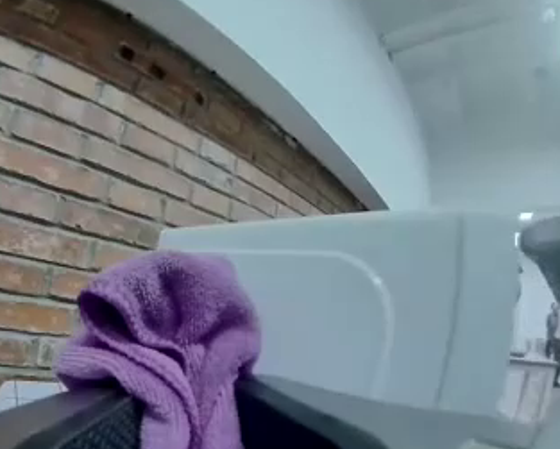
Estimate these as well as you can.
Operator: Check which of the purple cloth at (x=176, y=396) and the spot at pixel (x=274, y=136) is farther from the camera.
Robot: the spot at pixel (x=274, y=136)
Operator: the camera and the spot at pixel (x=133, y=440) less than 20 centimeters apart? (Y/N)
Robot: Y
Operator: Where along the depth axis is the spot at pixel (x=67, y=142), counting from the camera?
Robot: ~34.2 centimeters
